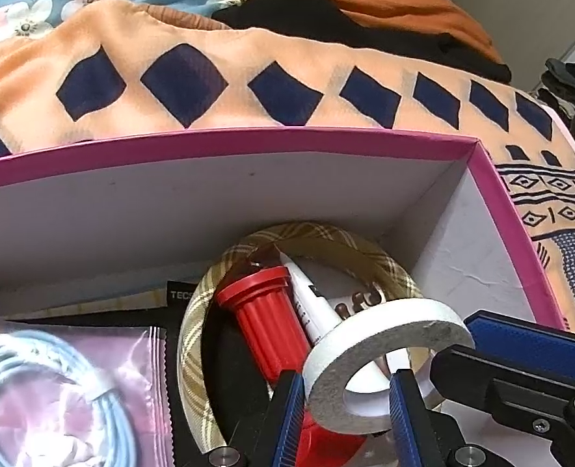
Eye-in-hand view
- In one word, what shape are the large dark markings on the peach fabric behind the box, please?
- Diamonds
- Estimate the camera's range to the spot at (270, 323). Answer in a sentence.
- The distance between the camera and the spot at (270, 323) comes out to 169 mm.
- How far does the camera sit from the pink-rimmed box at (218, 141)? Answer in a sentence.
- The distance from the camera to the pink-rimmed box at (218, 141) is 139 mm.
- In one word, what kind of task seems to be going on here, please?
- Tidying
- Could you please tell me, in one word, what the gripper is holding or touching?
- Roll
